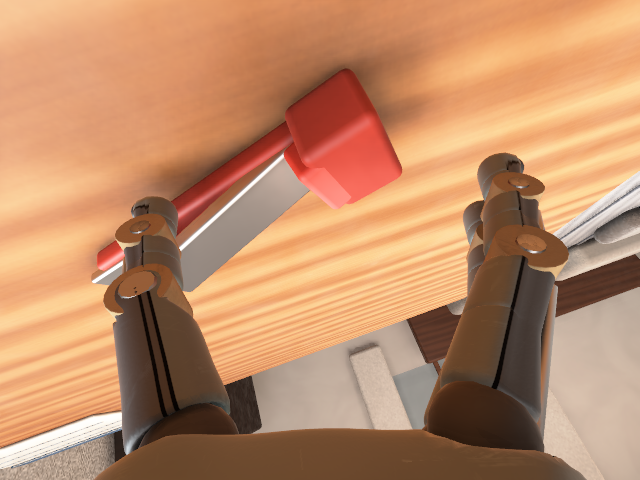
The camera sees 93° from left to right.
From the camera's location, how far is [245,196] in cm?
12.5

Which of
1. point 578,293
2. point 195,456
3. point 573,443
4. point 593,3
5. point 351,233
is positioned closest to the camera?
point 195,456

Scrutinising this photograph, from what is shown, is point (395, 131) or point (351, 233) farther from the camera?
point (351, 233)

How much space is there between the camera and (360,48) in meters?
0.104

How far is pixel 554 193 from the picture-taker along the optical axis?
311 millimetres

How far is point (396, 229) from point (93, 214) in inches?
8.13

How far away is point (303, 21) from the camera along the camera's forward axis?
9.1 cm

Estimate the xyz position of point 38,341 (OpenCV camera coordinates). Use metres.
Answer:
(-0.209, 0.075, 0.226)

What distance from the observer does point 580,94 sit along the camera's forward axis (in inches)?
6.72

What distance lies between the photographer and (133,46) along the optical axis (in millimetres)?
83

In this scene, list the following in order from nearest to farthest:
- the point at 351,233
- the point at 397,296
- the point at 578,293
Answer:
the point at 351,233
the point at 397,296
the point at 578,293

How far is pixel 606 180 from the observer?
32.9cm

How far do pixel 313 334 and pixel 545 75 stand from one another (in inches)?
21.29

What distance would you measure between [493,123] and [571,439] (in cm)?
274.3

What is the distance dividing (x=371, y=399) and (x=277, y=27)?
2.477 meters

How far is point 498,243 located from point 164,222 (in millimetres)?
98

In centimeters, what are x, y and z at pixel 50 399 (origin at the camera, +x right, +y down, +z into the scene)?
(-34.2, 20.2, 38.7)

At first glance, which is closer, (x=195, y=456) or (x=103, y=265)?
(x=195, y=456)

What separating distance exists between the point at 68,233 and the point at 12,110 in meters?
0.066

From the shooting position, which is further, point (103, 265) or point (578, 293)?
point (578, 293)

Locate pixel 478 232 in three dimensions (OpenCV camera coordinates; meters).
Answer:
(0.054, -0.003, 0.103)

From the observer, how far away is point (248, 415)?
1.668 meters

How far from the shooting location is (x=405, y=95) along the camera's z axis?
0.130 metres
